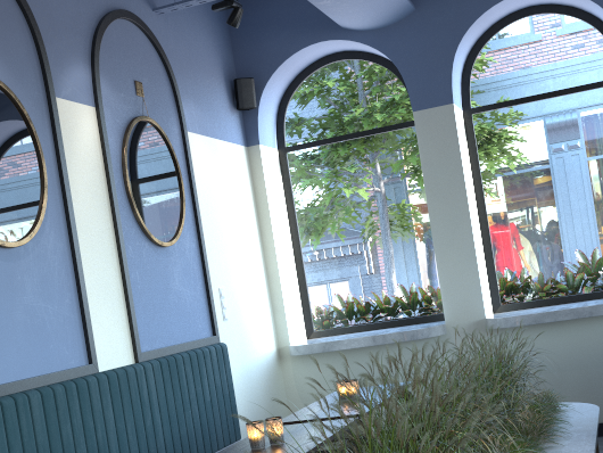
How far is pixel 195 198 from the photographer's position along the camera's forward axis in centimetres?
714

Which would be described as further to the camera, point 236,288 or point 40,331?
point 236,288

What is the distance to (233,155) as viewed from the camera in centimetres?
812

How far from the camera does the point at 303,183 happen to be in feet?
29.0

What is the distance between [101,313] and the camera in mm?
5618

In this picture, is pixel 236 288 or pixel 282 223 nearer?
pixel 236 288

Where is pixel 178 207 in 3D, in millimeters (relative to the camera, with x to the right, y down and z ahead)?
(-839, -127, 6858)

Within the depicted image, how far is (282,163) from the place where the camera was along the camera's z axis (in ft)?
29.1

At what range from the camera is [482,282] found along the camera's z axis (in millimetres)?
8009

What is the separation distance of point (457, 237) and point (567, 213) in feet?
3.12

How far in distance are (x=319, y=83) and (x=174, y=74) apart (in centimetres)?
190

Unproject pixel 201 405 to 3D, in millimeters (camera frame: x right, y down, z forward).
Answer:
(-649, 1168, 6497)

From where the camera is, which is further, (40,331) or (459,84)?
(459,84)

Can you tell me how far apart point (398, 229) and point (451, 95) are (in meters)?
1.25

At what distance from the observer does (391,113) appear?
339 inches

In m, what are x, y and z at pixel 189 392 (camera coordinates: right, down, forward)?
(-0.71, 1.05, 6.35)

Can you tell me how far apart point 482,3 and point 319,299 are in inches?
109

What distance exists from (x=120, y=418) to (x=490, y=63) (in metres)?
4.54

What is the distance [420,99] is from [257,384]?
256 centimetres

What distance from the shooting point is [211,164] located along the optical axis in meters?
7.61

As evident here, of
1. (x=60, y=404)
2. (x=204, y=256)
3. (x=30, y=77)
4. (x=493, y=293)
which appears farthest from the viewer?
(x=493, y=293)

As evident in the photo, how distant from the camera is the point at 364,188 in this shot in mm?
8681

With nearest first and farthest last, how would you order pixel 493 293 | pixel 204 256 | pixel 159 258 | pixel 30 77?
pixel 30 77 < pixel 159 258 < pixel 204 256 < pixel 493 293
